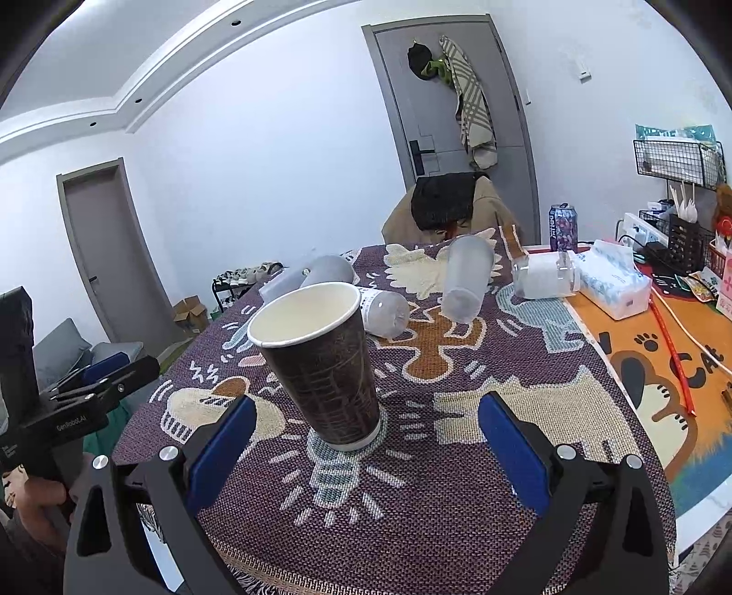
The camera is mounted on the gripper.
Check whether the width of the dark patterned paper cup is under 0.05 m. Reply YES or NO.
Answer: NO.
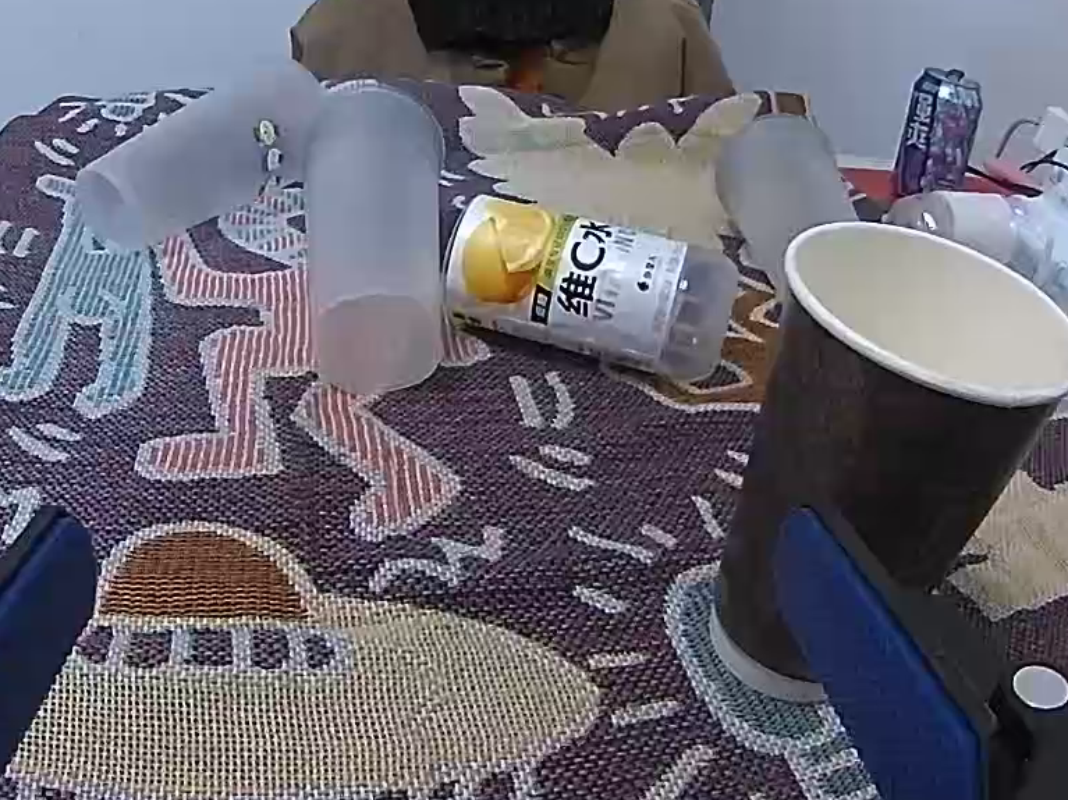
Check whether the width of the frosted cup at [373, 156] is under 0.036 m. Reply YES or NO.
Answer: NO.
